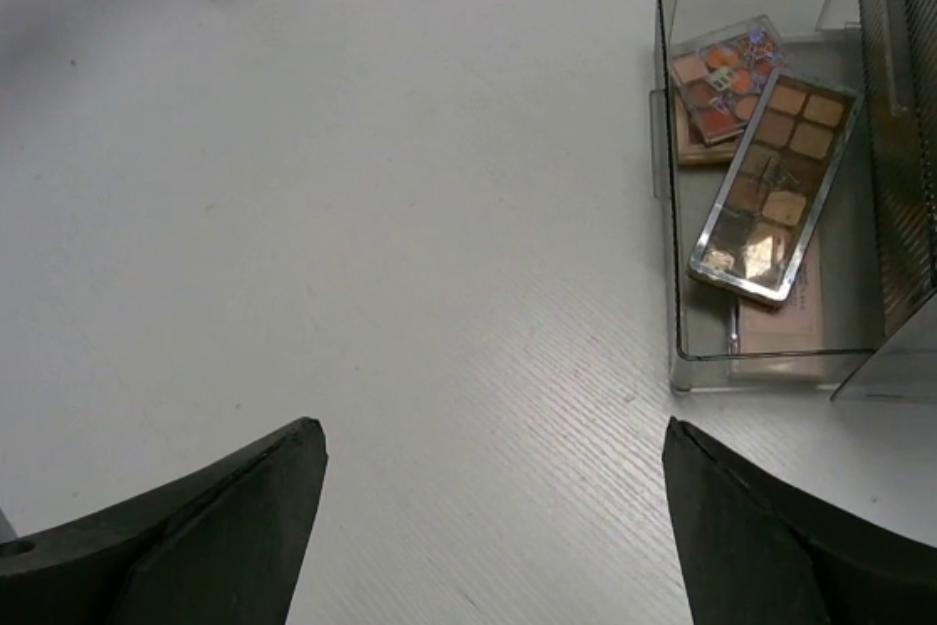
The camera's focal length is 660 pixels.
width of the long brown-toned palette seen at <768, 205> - 4.9 cm
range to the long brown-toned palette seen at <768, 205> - 33.7 cm
